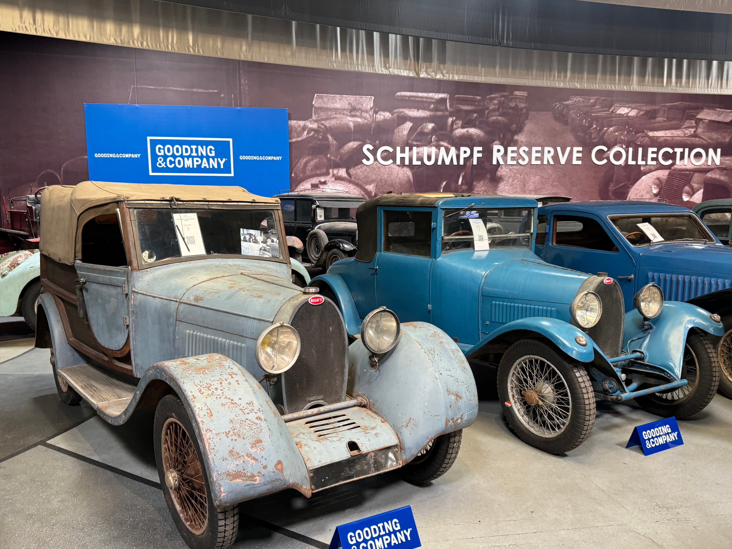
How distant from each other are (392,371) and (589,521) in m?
1.23

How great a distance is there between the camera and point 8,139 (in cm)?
1137

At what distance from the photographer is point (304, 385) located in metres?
2.82

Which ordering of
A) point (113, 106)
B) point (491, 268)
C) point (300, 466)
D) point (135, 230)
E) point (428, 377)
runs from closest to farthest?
1. point (300, 466)
2. point (428, 377)
3. point (135, 230)
4. point (491, 268)
5. point (113, 106)

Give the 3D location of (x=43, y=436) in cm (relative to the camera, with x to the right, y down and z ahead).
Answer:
(-218, 110, 377)

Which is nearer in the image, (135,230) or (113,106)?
(135,230)

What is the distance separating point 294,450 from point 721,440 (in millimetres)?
3135

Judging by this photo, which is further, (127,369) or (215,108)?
(215,108)

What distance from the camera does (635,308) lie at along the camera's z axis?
14.1ft

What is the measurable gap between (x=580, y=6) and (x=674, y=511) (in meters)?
8.75

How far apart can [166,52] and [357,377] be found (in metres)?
10.2

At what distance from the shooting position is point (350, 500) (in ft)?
9.54

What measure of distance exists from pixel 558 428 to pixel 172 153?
9.51m

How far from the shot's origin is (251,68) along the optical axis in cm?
1135

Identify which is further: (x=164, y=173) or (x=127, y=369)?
(x=164, y=173)

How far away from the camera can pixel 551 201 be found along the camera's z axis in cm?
1022

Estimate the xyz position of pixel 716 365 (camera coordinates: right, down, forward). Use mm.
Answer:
(2496, 651, 4027)

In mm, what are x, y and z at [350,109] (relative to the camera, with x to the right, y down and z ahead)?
(-312, -3363, 11746)

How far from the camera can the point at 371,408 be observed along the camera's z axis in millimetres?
2920

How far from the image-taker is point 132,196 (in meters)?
3.51

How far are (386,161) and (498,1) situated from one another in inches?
156

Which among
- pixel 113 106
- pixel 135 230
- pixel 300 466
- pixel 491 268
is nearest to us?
pixel 300 466

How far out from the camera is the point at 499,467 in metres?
3.38
